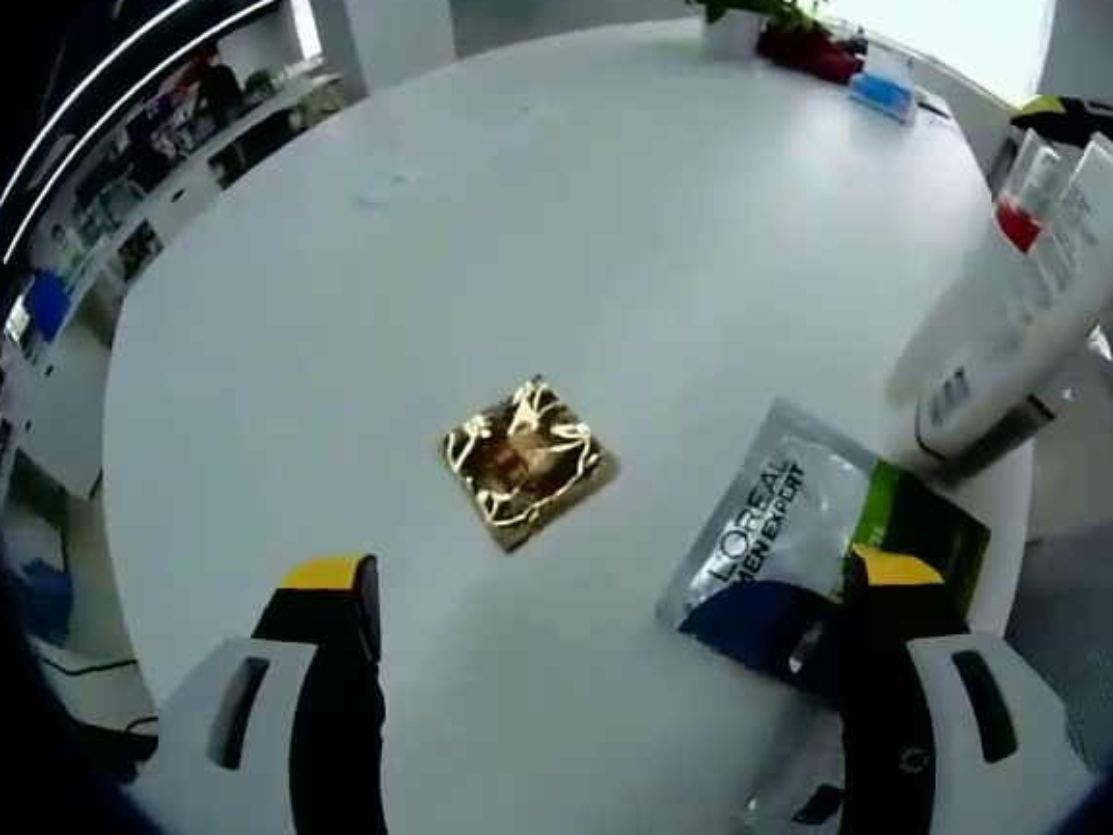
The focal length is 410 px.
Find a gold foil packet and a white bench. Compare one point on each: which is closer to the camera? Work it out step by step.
Gold foil packet: at (527, 461), depth ≈ 17.8 cm
White bench: at (521, 199), depth ≈ 29.6 cm
Depths: 17.8 < 29.6
Closer: gold foil packet
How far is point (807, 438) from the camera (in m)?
0.175
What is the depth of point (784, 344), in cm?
20.8
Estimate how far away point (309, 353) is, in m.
0.221
